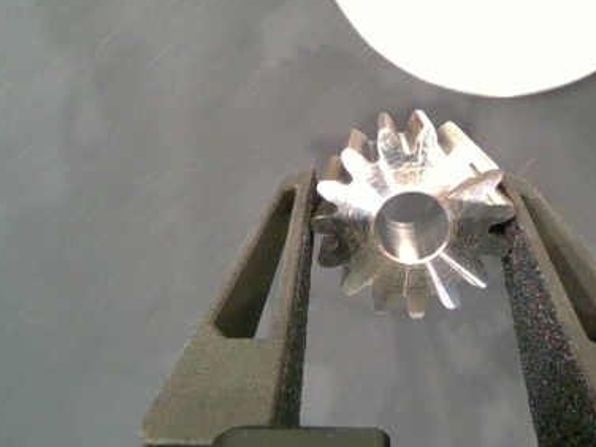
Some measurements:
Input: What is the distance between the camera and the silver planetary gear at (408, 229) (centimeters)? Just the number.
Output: 12.1
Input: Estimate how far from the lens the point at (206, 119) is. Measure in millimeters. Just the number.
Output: 197
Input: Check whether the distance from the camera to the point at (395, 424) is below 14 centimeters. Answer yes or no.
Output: no
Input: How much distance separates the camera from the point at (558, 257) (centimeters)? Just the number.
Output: 9.2
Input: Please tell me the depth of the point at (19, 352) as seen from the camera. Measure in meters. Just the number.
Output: 0.220
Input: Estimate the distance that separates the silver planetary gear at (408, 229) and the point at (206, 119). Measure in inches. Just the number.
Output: 4.1
